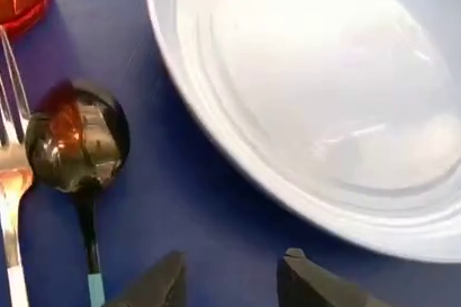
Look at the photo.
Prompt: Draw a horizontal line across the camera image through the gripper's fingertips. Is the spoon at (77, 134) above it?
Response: yes

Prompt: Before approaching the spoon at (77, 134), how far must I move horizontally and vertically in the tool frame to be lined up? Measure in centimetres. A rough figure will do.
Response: 6 cm left and 3 cm up

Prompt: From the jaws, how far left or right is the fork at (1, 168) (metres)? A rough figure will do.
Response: 0.09 m left

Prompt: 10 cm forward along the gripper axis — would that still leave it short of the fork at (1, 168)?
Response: no

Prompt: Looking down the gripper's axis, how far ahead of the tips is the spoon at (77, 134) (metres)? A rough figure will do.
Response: ~0.05 m

